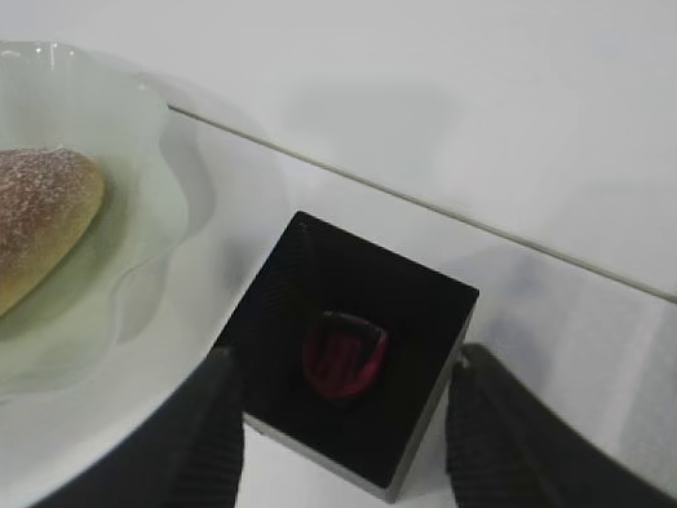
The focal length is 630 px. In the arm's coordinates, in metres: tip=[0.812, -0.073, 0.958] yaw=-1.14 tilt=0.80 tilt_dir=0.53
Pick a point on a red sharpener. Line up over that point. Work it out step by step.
Red sharpener: pixel (344, 354)
Spot straight below the gripper: (375, 431)
Gap right in the image ≈ -0.013 m
Gap up in the image ≈ 0.034 m
Image right, in the arm's axes = (cos(yaw), sin(yaw)) = (cos(-1.14), sin(-1.14)) = (0.418, -0.909)
Image up, in the arm's axes = (-sin(yaw), cos(yaw)) = (0.909, 0.418)
Move = gap right * image right + gap up * image up = -0.013 * (0.418, -0.909) + 0.034 * (0.909, 0.418) = (0.025, 0.026) m
Goal = tip + move = (0.812, -0.073) + (0.025, 0.026) = (0.837, -0.047) m
Distance to move = sqrt(0.025^2 + 0.026^2) = 0.036 m
Lined up to begin with (within 0.02 m)? 0.036 >= 0.02, so no
